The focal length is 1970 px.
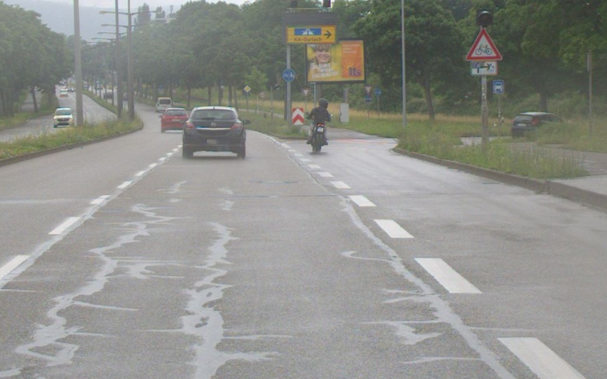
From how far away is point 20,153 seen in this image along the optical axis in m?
46.9

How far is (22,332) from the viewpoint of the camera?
12.5 metres

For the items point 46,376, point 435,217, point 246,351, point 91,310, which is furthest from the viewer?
point 435,217

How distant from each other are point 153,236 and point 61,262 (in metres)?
3.18

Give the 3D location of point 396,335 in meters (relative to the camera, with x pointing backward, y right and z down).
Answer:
(-12.77, 0.60, 0.94)

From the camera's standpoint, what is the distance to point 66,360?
36.4 ft

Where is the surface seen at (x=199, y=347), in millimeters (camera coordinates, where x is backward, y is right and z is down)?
(-11917, -630, 949)

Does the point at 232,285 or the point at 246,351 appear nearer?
the point at 246,351

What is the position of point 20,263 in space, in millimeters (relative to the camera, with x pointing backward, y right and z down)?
(-17347, -2495, 648)

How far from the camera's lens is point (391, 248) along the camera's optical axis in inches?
773

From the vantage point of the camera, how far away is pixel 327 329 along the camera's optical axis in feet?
42.3

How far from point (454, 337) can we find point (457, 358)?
32.8 inches

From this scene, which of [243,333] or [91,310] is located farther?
[91,310]

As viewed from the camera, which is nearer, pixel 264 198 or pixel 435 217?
pixel 435 217

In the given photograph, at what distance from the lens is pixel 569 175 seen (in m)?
33.5

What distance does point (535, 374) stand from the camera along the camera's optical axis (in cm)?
1089

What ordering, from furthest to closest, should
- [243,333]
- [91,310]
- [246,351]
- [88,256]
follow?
[88,256] > [91,310] > [243,333] > [246,351]

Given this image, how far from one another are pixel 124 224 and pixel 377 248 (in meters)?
4.16

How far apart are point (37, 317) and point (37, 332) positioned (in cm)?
75

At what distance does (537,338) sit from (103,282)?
428 cm

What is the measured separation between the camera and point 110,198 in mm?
27699

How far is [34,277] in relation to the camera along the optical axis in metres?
16.2

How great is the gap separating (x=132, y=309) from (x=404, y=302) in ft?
6.80
